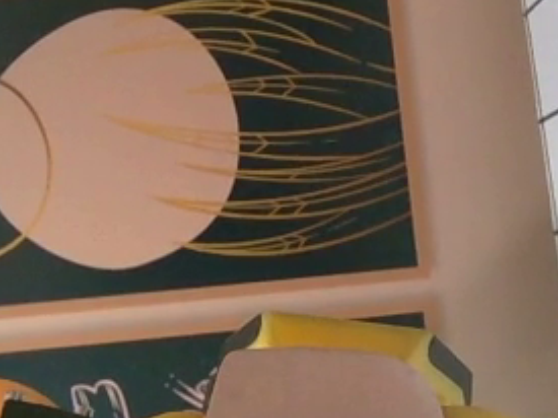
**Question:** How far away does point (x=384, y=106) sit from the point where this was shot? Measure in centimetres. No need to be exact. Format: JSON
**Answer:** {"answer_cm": 80}

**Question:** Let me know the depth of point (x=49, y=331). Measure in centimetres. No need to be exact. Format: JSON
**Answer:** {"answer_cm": 77}

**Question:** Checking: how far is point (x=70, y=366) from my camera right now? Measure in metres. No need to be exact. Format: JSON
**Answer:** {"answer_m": 0.76}

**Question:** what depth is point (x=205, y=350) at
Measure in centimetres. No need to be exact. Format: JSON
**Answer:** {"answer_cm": 77}

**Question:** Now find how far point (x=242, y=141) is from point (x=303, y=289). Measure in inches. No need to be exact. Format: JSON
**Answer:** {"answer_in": 6}

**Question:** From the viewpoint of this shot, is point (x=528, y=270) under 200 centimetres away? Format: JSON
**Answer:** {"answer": true}

